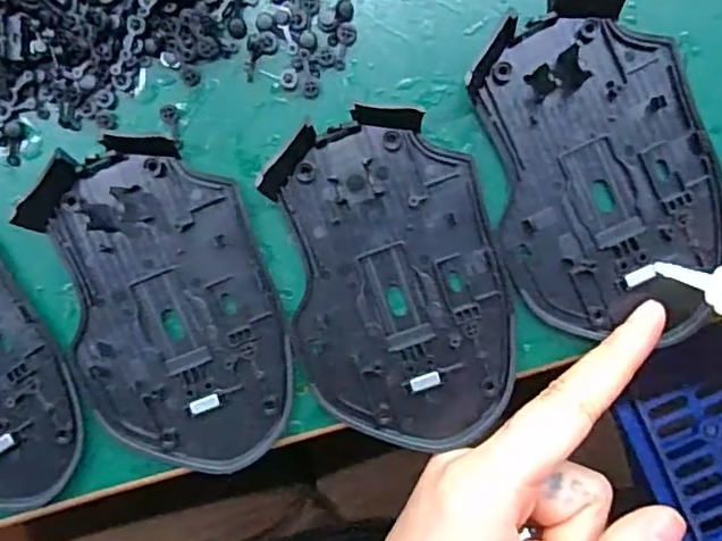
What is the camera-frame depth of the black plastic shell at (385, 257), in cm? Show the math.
Edges: (356, 104), (439, 451)
Physical size across the line of sight ≈ 12.0 cm
Size in the image = √((439 − 356)² + (451 − 104)²) = 357 px
Focal length ≈ 640 px
Distance from the camera = focal length × physical size / size in the image = 640 × 12.0 / 357 = 21.5 cm
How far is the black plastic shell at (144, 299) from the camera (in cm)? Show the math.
Edges: (102, 138), (244, 467)
Physical size across the line of sight ≈ 12.1 cm
Size in the image = √((244 − 102)² + (467 − 138)²) = 358 px
Distance from the camera = focal length × physical size / size in the image = 640 × 12.1 / 358 = 21.6 cm
